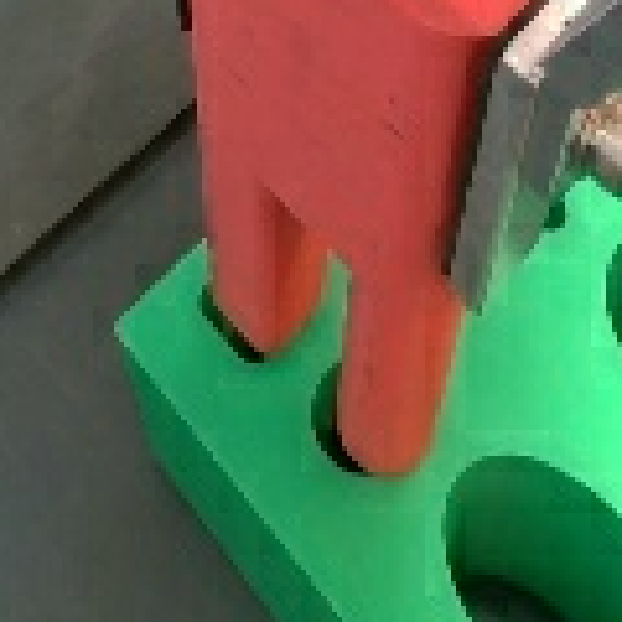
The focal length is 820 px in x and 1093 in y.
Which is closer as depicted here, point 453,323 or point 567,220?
point 453,323

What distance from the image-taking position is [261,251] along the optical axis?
0.186m

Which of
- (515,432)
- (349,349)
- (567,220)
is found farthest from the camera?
(567,220)

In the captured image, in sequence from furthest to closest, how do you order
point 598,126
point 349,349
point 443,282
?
point 349,349 > point 443,282 > point 598,126

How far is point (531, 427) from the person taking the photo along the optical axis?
19.7 cm

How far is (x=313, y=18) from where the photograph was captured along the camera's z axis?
13.1 cm

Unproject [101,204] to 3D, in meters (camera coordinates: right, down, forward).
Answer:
(-0.081, -0.031, 0.311)

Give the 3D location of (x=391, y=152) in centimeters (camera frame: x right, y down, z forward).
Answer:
(1.3, -1.9, 13.3)

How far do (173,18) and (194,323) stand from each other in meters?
0.137

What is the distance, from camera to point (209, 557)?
0.786ft

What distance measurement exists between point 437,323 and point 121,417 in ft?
0.453

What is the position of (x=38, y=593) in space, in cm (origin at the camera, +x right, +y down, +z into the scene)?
(-8.0, 6.2, 23.7)

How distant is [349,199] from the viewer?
0.148m

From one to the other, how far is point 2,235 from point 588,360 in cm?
19.9

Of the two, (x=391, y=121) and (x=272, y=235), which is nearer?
(x=391, y=121)

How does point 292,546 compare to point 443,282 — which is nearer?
point 443,282

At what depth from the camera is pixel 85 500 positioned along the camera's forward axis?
9.89 inches

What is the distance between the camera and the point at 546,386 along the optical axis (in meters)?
0.202

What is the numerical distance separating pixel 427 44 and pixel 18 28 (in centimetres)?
21.7

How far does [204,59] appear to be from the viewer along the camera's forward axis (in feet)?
0.526

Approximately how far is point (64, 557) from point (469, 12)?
0.598 feet

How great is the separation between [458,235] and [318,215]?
0.104 ft

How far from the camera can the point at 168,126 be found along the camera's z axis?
0.329m
